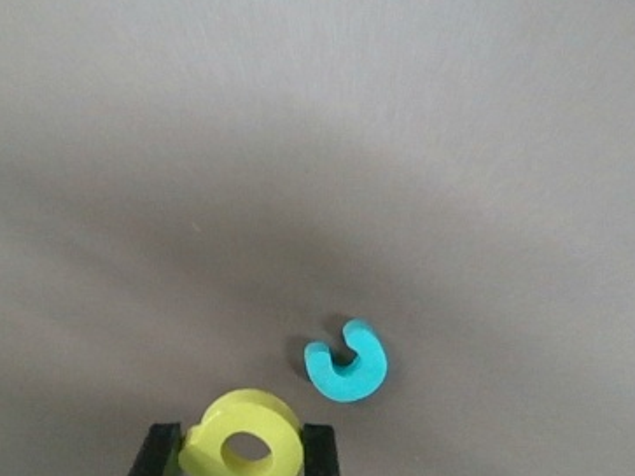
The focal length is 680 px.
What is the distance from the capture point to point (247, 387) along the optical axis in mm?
216

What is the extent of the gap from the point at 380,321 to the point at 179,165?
0.078 m

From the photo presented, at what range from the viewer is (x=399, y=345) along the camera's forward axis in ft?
0.710

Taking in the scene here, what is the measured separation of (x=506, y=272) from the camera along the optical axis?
21.3 centimetres

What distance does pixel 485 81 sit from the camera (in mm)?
200

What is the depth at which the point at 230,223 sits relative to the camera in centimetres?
20.5

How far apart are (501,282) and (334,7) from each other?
0.320 feet

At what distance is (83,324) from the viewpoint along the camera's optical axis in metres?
0.208

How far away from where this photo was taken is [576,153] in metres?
0.206

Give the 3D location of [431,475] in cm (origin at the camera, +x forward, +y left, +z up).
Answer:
(22.7, -3.7, -7.7)

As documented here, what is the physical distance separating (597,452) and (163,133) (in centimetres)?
17.3

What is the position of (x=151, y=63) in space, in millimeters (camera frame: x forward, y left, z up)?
(193, 48, 51)

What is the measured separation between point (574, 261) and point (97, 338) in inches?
5.91

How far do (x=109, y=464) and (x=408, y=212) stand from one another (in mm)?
126

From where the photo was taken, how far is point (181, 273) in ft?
0.679

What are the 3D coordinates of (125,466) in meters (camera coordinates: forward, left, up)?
(0.220, 0.063, -0.074)

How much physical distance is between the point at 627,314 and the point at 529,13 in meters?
0.099

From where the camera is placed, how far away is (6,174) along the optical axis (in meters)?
0.197
